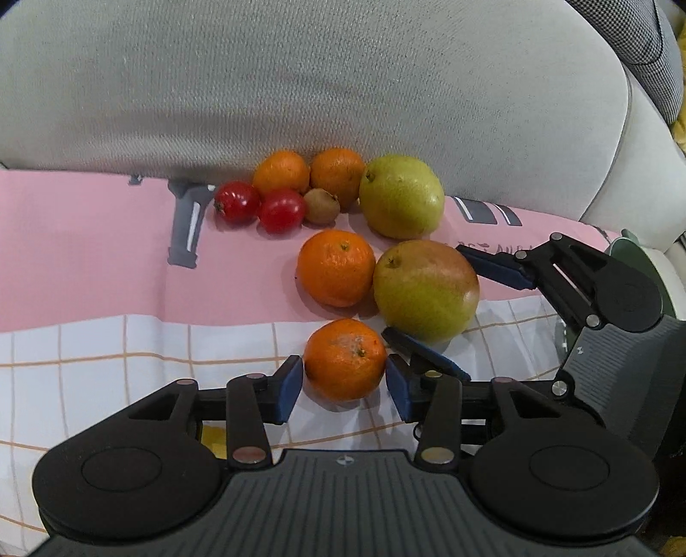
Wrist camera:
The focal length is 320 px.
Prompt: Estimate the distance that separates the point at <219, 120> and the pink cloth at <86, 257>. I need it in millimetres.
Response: Best guess: 135 mm.

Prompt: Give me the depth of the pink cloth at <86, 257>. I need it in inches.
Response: That's 5.9 in.

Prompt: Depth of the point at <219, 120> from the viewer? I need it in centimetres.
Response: 20.1 cm, roughly.

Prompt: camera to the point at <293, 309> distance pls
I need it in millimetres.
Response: Approximately 189 mm.

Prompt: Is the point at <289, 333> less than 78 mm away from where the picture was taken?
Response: no

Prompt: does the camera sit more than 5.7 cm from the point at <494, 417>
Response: yes

